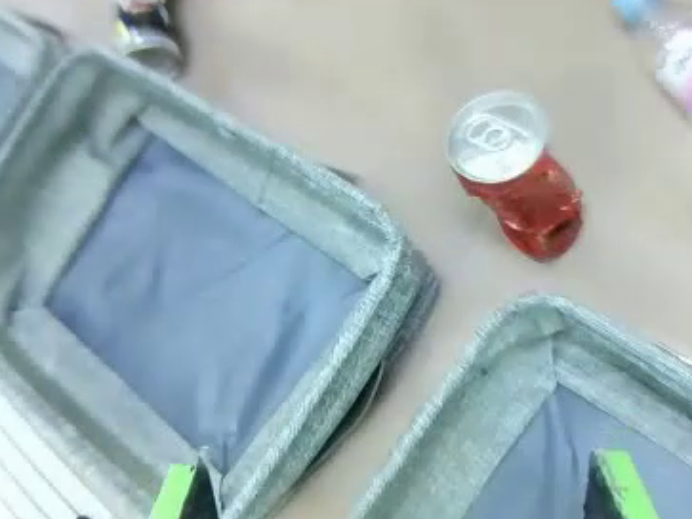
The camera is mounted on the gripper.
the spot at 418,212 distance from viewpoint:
458mm.
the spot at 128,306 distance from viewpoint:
488mm.
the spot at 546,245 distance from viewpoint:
407mm.
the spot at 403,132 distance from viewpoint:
478mm.
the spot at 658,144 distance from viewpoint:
427mm.
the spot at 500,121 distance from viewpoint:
332mm.
